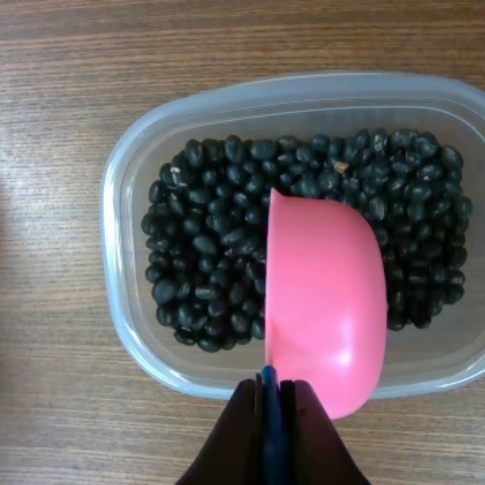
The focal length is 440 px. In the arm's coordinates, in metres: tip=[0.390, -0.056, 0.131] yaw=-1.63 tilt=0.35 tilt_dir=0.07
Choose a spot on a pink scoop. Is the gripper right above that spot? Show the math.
Pink scoop: at (326, 307)
Spot straight below the gripper: (279, 365)
Error right in the picture ≈ 0.013 m
Error up in the picture ≈ 0.015 m
Picture right, in the arm's axes = (cos(yaw), sin(yaw)) = (cos(-1.63), sin(-1.63)) = (-0.059, -0.998)
Picture up, in the arm's axes = (-sin(yaw), cos(yaw)) = (0.998, -0.059)
Move = error right × picture right + error up × picture up = 0.013 × (-0.059, -0.998) + 0.015 × (0.998, -0.059) = (0.014, -0.014) m
Goal = tip + move = (0.390, -0.056) + (0.014, -0.014) = (0.404, -0.070) m
Length of the move = √(0.014² + (-0.014)²) = 0.01980 m
Lined up (within 0.02 m)? 0.01980 < 0.02, so yes
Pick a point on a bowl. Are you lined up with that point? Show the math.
Bowl: at (332, 103)
Spot straight below the gripper: (279, 365)
Error right in the picture ≈ 0.016 m
Error up in the picture ≈ 0.080 m
Picture right, in the arm's axes = (cos(yaw), sin(yaw)) = (cos(-1.63), sin(-1.63)) = (-0.059, -0.998)
Picture up, in the arm's axes = (-sin(yaw), cos(yaw)) = (0.998, -0.059)
Move = error right × picture right + error up × picture up = 0.016 × (-0.059, -0.998) + 0.080 × (0.998, -0.059) = (0.079, -0.021) m
Goal = tip + move = (0.390, -0.056) + (0.079, -0.021) = (0.469, -0.077) m
Length of the move = √(0.079² + (-0.021)²) = 0.082 m
Lined up (within 0.02 m)? 0.082 ≥ 0.02, so no
